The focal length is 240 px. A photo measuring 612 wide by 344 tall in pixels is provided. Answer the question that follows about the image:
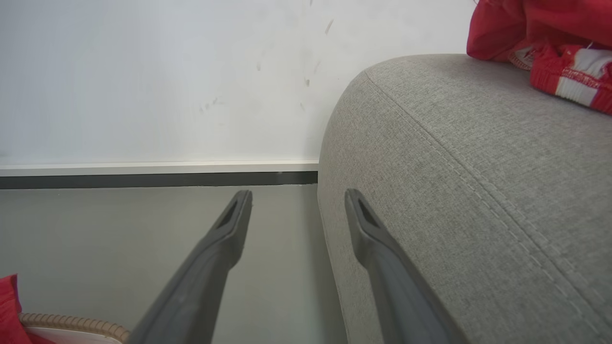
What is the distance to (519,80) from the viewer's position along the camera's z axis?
17.9 cm

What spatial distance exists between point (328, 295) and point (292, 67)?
0.414 metres

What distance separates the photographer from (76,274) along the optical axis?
15.29 inches

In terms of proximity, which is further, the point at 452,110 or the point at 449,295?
the point at 452,110

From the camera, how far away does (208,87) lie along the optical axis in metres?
0.431

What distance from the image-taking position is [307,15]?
373 millimetres

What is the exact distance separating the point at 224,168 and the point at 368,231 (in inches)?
19.75

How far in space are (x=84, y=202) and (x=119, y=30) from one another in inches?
14.93

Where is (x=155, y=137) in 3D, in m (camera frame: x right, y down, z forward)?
(-0.320, -0.113, 0.483)

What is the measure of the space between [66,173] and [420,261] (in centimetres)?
72.2

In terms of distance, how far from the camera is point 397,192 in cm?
17.0

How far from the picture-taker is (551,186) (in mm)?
106

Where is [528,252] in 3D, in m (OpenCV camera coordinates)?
(0.097, 0.027, 0.097)

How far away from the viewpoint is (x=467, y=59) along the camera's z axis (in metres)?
0.236

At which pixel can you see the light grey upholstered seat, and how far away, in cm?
(478, 158), 13.4 cm

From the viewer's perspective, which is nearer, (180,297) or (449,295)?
(180,297)

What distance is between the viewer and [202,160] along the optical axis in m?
0.531

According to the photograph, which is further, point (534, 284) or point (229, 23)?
point (229, 23)
